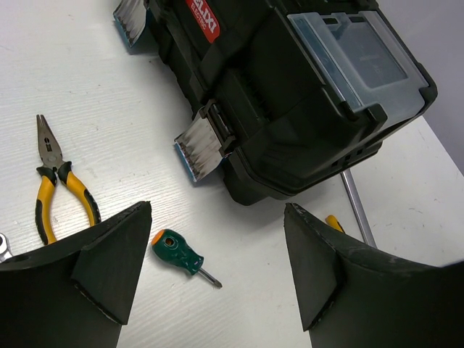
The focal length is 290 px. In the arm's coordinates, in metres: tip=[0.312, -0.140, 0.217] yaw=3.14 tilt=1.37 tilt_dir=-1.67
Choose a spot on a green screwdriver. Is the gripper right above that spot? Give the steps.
Green screwdriver: at (170, 246)
Spot straight below the gripper: (150, 266)
Error right in the image: about 0.013 m
Error up in the image: about 0.017 m
Image right, in the arm's axes = (cos(yaw), sin(yaw)) = (cos(3.14), sin(3.14)) = (-1.000, 0.002)
Image up, in the arm's axes = (-sin(yaw), cos(yaw)) = (-0.002, -1.000)
Move = error right * image right + error up * image up = 0.013 * (-1.000, 0.002) + 0.017 * (-0.002, -1.000) = (-0.013, -0.017) m
Target = tip + move = (0.312, -0.140) + (-0.013, -0.017) = (0.299, -0.157) m
Distance to move = sqrt((-0.013)^2 + (-0.017)^2) = 0.021 m
Lined up (within 0.02 m)? 0.021 >= 0.02, so no
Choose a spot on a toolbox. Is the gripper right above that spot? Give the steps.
Toolbox: at (300, 85)
Spot straight below the gripper: (150, 266)
Error right in the image: about 0.076 m
Error up in the image: about 0.122 m
Image right, in the arm's axes = (cos(yaw), sin(yaw)) = (cos(3.14), sin(3.14)) = (-1.000, 0.002)
Image up, in the arm's axes = (-sin(yaw), cos(yaw)) = (-0.002, -1.000)
Move = error right * image right + error up * image up = 0.076 * (-1.000, 0.002) + 0.122 * (-0.002, -1.000) = (-0.076, -0.122) m
Target = tip + move = (0.312, -0.140) + (-0.076, -0.122) = (0.236, -0.262) m
Distance to move = sqrt((-0.076)^2 + (-0.122)^2) = 0.144 m
Lined up (within 0.02 m)? 0.144 >= 0.02, so no
